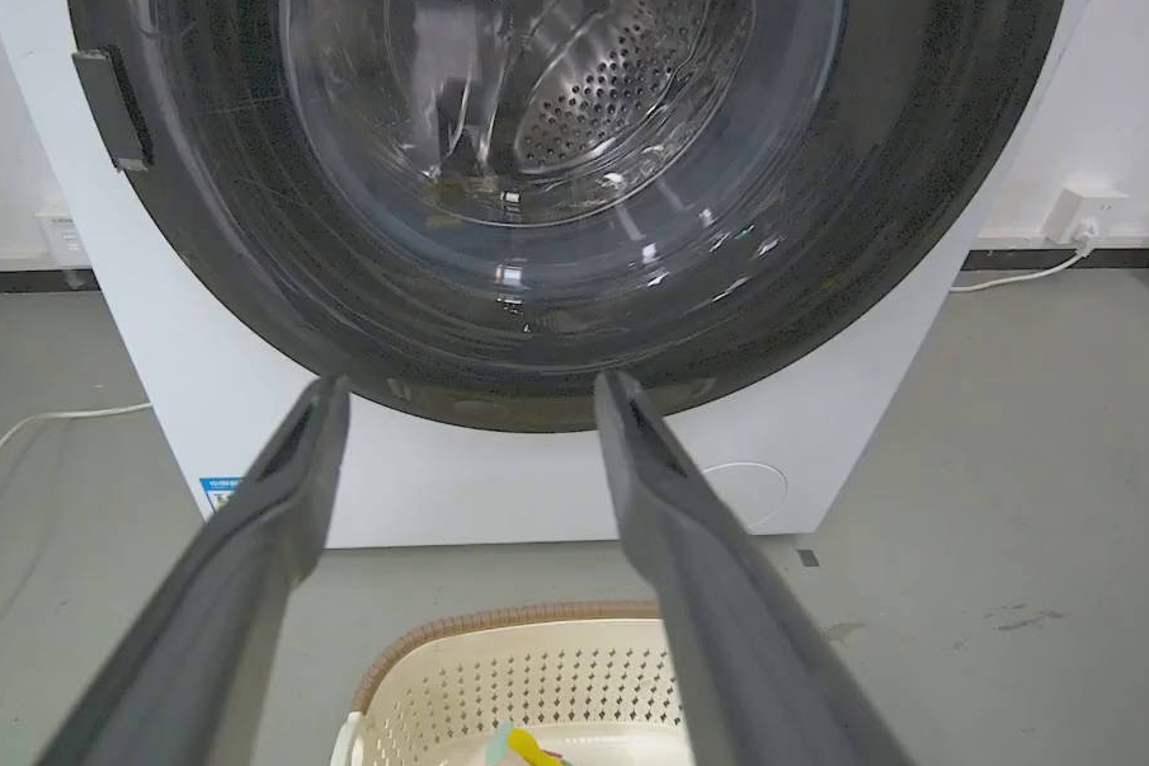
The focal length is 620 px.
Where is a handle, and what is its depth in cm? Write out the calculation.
Location: (112, 107)
Endpoints: (93, 50), (137, 170)
Size in pixels = √((137 − 93)² + (170 − 50)²) = 128 px
Real size ≈ 6.0 cm
Distance from the camera = focal length × real size / size in pixels = 620 × 6.0 / 128 = 29.1 cm
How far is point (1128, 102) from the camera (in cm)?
86.9
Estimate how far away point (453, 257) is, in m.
0.439
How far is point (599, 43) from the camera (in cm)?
37.8
